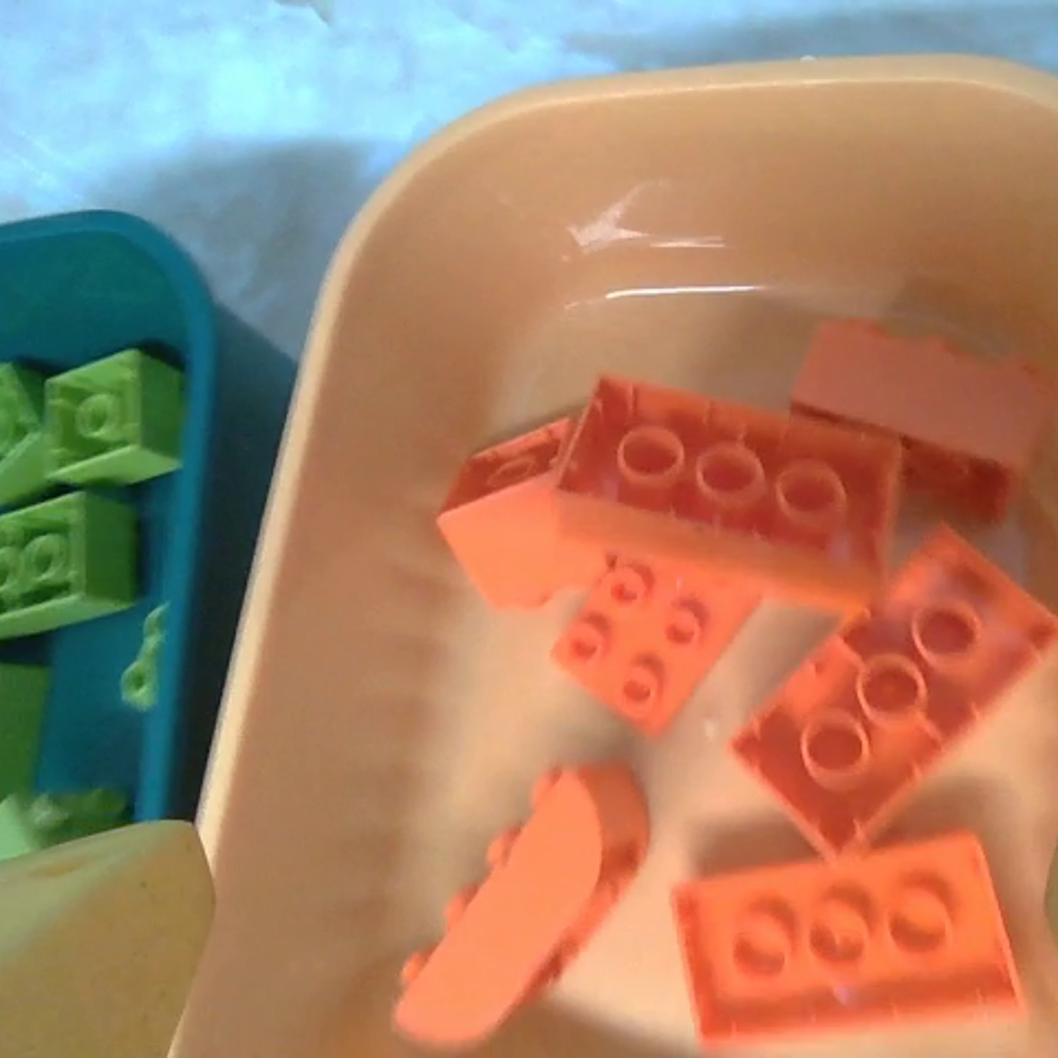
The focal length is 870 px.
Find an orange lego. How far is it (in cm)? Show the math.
Pixel: (860, 721)
Endpoints: (785, 806), (1004, 573)
Size in the image = sqrt((1004 - 785)^2 + (806 - 573)^2) = 320 px
Real size ≈ 6.4 cm
Depth = focal length * real size / size in the image = 870 * 6.4 / 320 = 17.4 cm
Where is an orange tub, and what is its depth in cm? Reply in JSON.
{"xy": [660, 225], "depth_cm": 20.3}
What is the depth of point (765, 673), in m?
0.200
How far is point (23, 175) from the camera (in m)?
0.322
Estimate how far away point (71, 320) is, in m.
0.247
